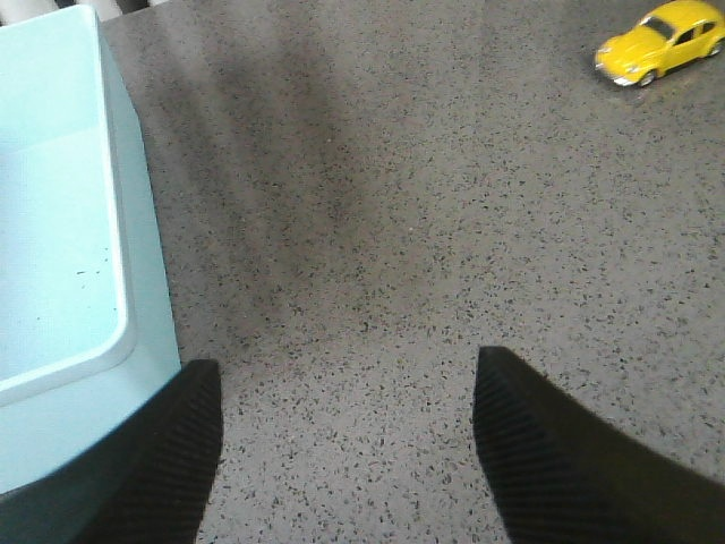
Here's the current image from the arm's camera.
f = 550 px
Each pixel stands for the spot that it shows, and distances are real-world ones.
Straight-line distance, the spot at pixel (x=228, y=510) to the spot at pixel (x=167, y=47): 46 cm.
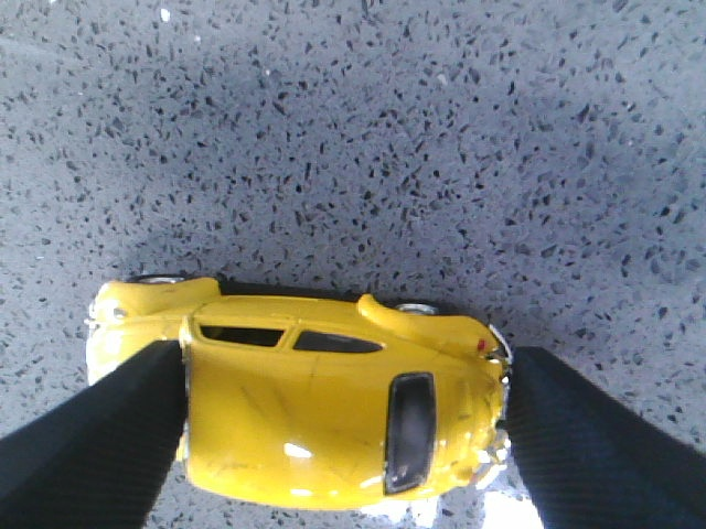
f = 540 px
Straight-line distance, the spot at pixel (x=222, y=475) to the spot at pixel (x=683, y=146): 12 cm.
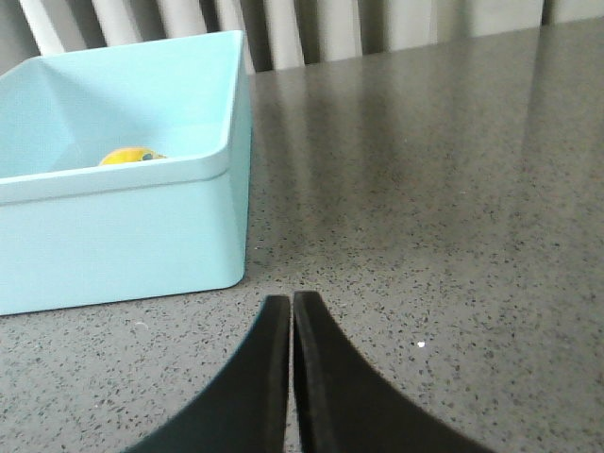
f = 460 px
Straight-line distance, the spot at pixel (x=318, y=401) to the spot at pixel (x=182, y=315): 24 cm.
